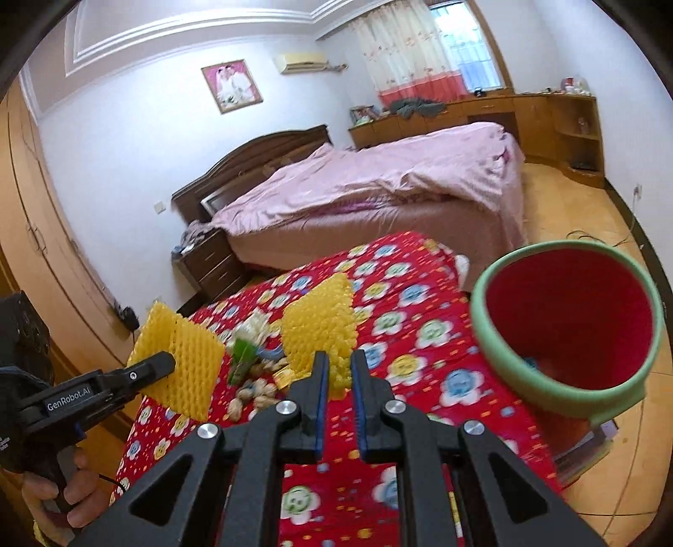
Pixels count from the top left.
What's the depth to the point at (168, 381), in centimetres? 16.2
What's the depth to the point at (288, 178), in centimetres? 216.9
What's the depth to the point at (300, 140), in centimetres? 262.3
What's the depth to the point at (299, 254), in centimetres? 140.5
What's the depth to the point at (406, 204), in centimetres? 88.0
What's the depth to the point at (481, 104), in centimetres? 196.1
